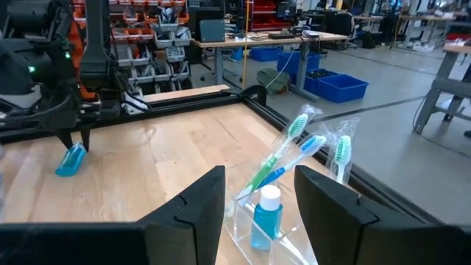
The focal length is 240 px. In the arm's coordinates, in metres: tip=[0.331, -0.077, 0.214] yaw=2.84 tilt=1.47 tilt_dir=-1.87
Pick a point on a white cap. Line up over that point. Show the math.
White cap: pixel (270, 196)
Spot straight below the gripper: below the picture
Offset right in the picture ≈ 0.025 m
Offset up in the picture ≈ 0.119 m
Picture right, in the arm's axes = (cos(yaw), sin(yaw)) = (cos(2.84), sin(2.84)) = (-0.955, 0.297)
Picture up, in the arm's axes = (-sin(yaw), cos(yaw)) = (-0.297, -0.955)
Move = offset right × picture right + offset up × picture up = 0.025 × (-0.955, 0.297) + 0.119 × (-0.297, -0.955) = (-0.059, -0.106) m
New position = tip + move = (0.331, -0.077) + (-0.059, -0.106) = (0.272, -0.183) m
Length of the move = √((-0.059)² + (-0.106)²) = 0.121 m
Lined up already (within 0.02 m)? 0.121 ≥ 0.02, so no
